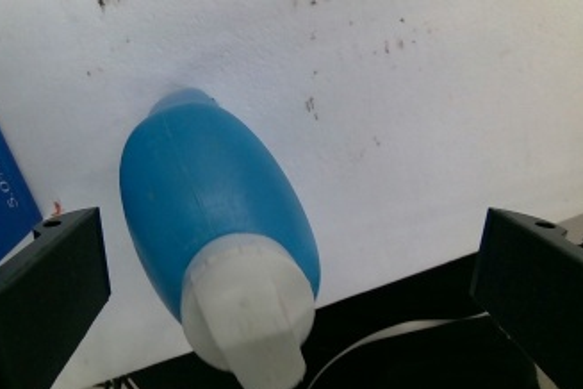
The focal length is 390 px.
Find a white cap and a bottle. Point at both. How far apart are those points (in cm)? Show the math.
White cap: pixel (248, 302), depth ≈ 8.6 cm
Bottle: pixel (221, 234), depth ≈ 10.0 cm
Difference in the image plane ≈ 1.6 cm
Depth difference = 10.0 − 8.6 = 1.4 cm
Distance = √(difference in the image plane² + depth difference²) = √(1.6² + 1.4²) = 2.1 cm
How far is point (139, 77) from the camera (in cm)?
24.5
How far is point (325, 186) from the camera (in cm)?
29.1
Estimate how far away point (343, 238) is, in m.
0.307
